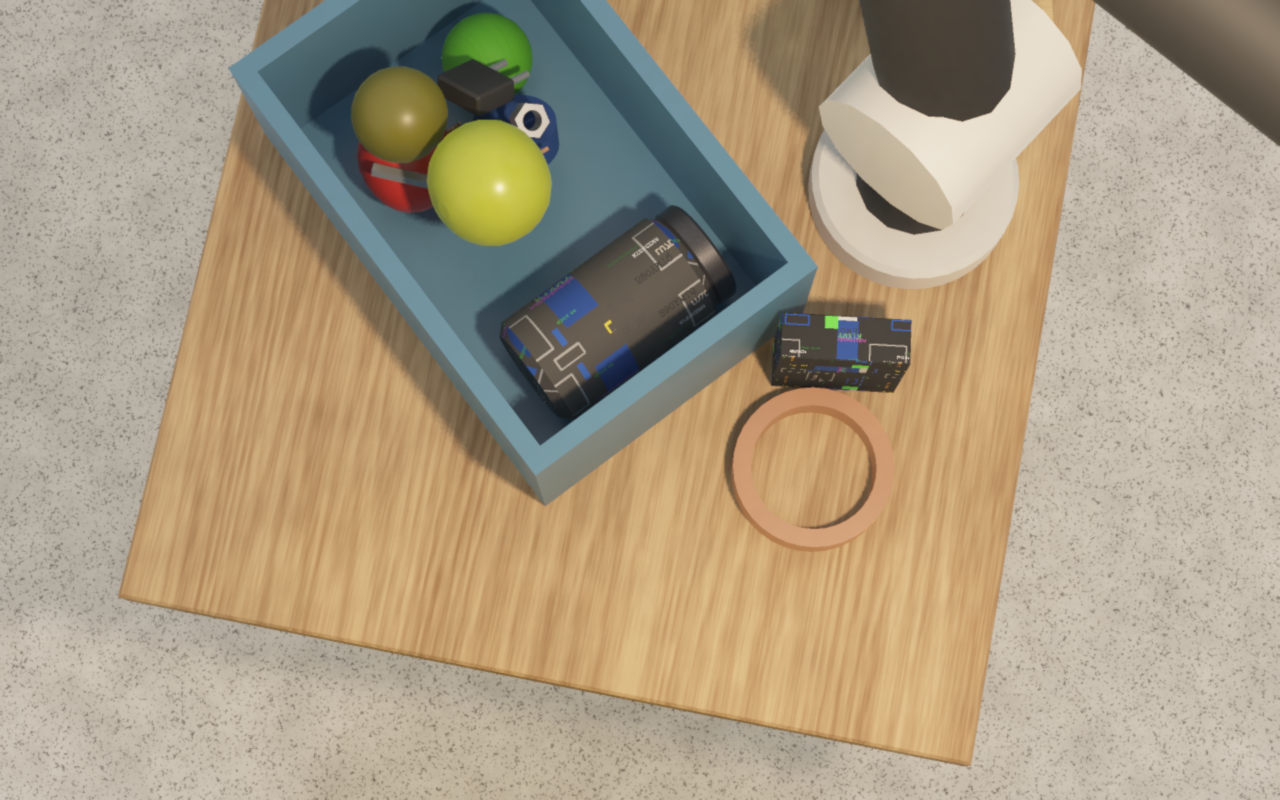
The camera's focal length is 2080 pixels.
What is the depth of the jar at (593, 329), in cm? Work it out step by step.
Real size ≈ 13.7 cm
Endpoints: (526, 379), (711, 242)
Size in pixels = √((711 - 526)² + (379 - 242)²) = 230 px
Distance from the camera = focal length × real size / size in pixels = 2080 × 13.7 / 230 = 123.9 cm
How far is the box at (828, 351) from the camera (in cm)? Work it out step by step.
Real size ≈ 8.0 cm
Endpoints: (773, 349), (910, 356)
Size in pixels = √((910 - 773)² + (356 - 349)²) = 137 px
Distance from the camera = focal length × real size / size in pixels = 2080 × 8.0 / 137 = 121.5 cm
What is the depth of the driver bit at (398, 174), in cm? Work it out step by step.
Real size ≈ 3.3 cm
Endpoints: (372, 168), (426, 181)
Size in pixels = √((426 - 372)² + (181 - 168)²) = 56 px
Distance from the camera = focal length × real size / size in pixels = 2080 × 3.3 / 56 = 122.6 cm
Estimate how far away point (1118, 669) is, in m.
2.09
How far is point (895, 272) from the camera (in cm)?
127.5
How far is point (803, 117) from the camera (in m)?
1.33
